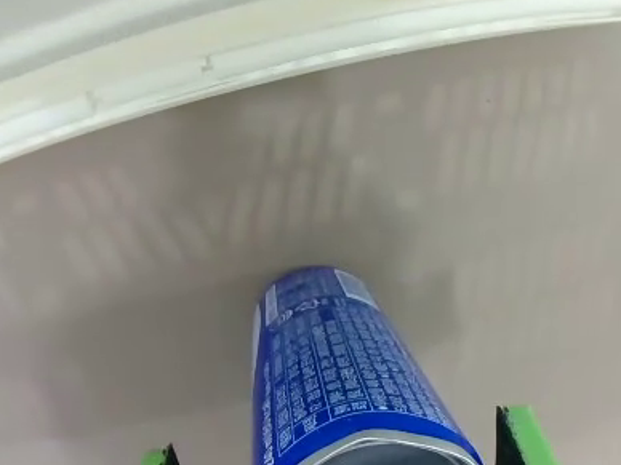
[request] What's the camera depth reading for the surface at column 413, row 371? Roughly is fine.
[reply] It's 143 millimetres away.
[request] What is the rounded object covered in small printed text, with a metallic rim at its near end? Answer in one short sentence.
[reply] It is a drink can.
[request] Between the surface at column 492, row 186 and the can seen at column 351, row 448, what's closest to the camera?
[reply] The can seen at column 351, row 448 sits closer.
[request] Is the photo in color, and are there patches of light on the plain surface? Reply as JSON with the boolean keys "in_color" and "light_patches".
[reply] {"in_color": true, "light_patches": true}
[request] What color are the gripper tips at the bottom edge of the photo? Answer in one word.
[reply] Green
[request] Could you estimate how far the surface at column 375, row 385 is from the camera? Roughly is fine.
[reply] Close to 127 millimetres.
